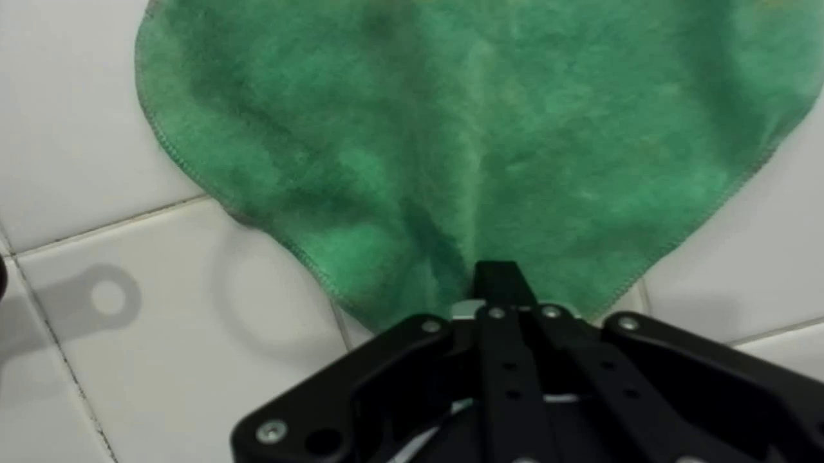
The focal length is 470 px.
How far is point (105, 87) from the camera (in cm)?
17.0
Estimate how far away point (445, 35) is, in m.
0.154
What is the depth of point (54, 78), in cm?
17.0
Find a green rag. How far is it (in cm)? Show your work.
Pixel: (430, 136)
Edge pixels: (179, 164), (761, 164)
Size in the image = 761 - 179 = 582 px
Physical size: about 20.4 cm
Depth = focal length * physical size / size in the image = 470 * 20.4 / 582 = 16.5 cm
